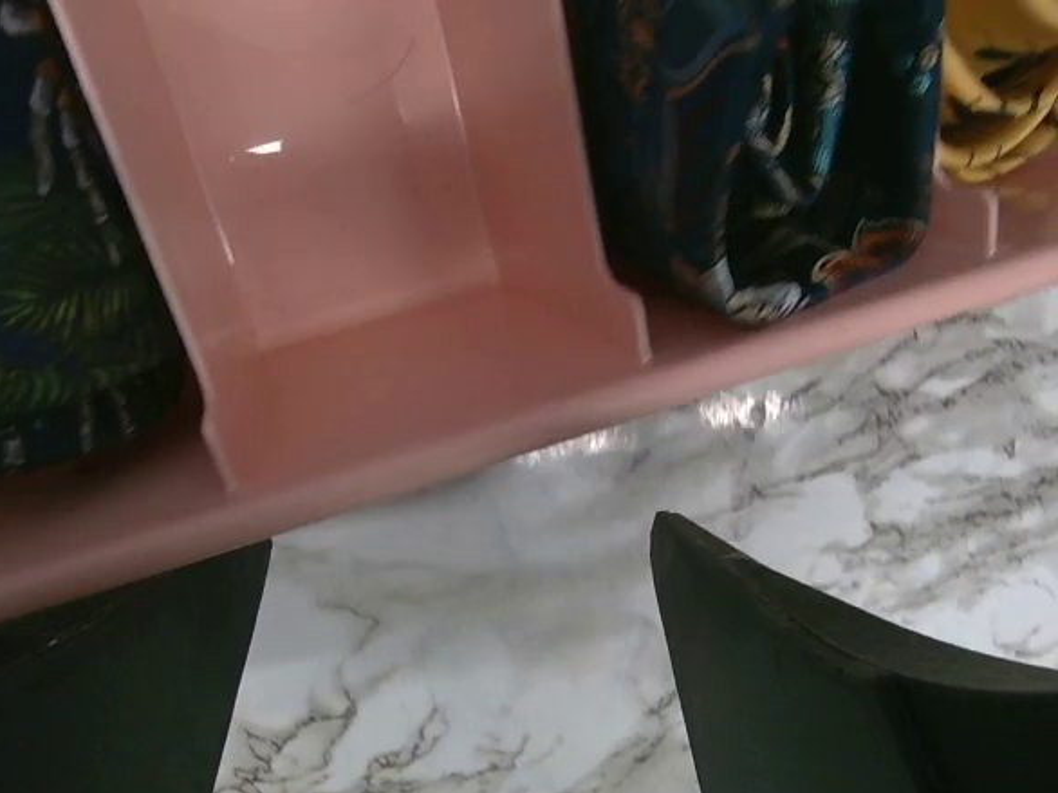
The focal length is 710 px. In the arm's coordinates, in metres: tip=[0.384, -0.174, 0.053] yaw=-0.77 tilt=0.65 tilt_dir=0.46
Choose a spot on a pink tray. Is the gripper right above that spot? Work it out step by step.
Pink tray: at (354, 172)
Going straight down, the gripper lands at: (427, 479)
Offset right in the picture ≈ -0.016 m
Offset up in the picture ≈ 0.074 m
Picture right, in the arm's axes = (cos(yaw), sin(yaw)) = (cos(-0.77), sin(-0.77)) = (0.718, -0.696)
Picture up, in the arm's axes = (-sin(yaw), cos(yaw)) = (0.696, 0.718)
Move = offset right * picture right + offset up * picture up = -0.016 * (0.718, -0.696) + 0.074 * (0.696, 0.718) = (0.040, 0.064) m
Goal = tip + move = (0.384, -0.174) + (0.040, 0.064) = (0.424, -0.110) m
Length of the move = sqrt(0.040^2 + 0.064^2) = 0.075 m
Lined up (within 0.02 m)? 0.075 >= 0.02, so no
